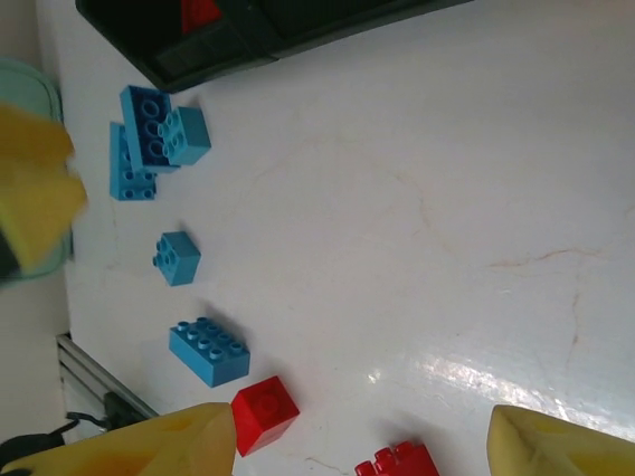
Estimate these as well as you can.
**If the robot kept only the left half of the image, would the blue brick @ <217, 358> still be visible?**
yes

**Does the left side of the frame lie nearer to the blue brick @ <217, 358> than the right side does?**
yes

